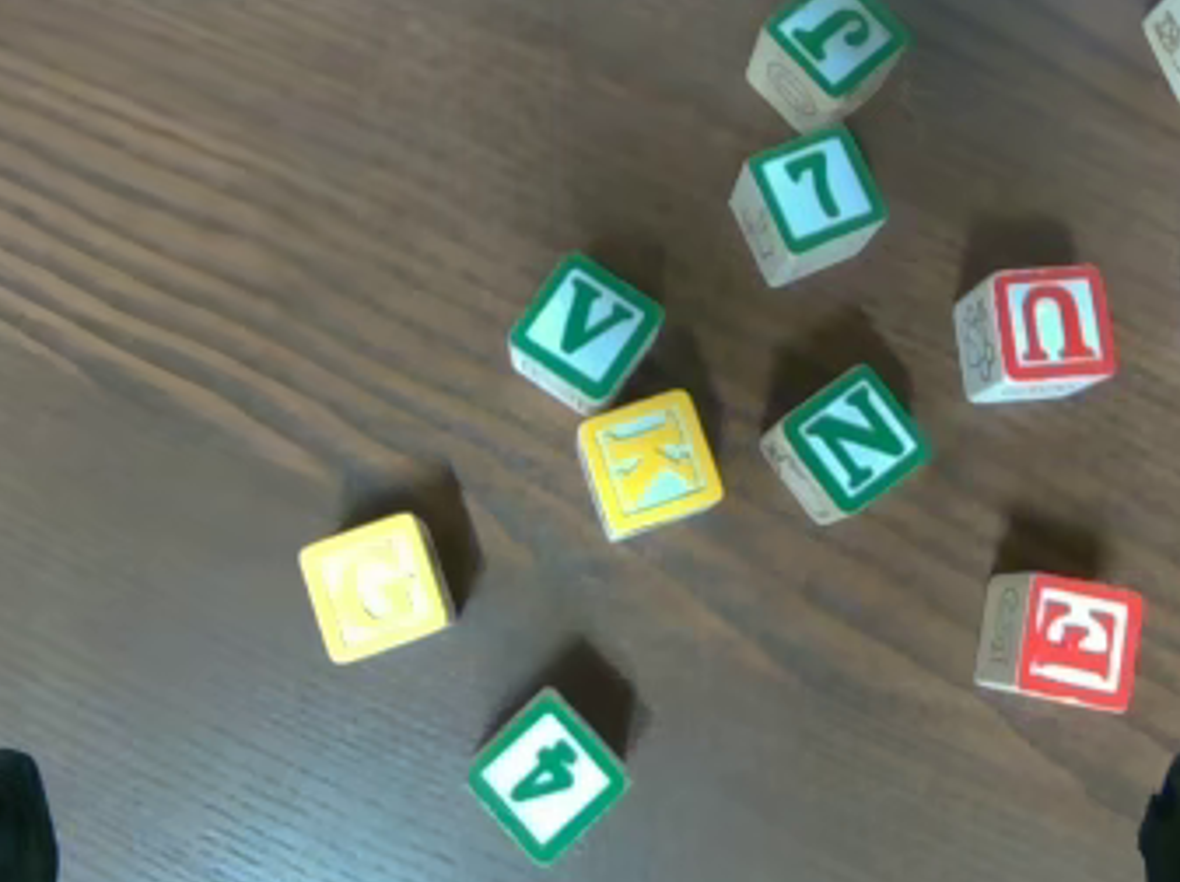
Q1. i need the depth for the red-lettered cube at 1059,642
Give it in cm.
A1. approximately 28.3 centimeters

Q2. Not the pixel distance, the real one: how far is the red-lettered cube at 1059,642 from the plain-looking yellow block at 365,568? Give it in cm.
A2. approximately 17.3 centimeters

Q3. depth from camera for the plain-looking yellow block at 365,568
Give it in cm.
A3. approximately 28.2 centimeters

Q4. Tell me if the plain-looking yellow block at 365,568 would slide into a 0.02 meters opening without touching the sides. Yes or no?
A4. no

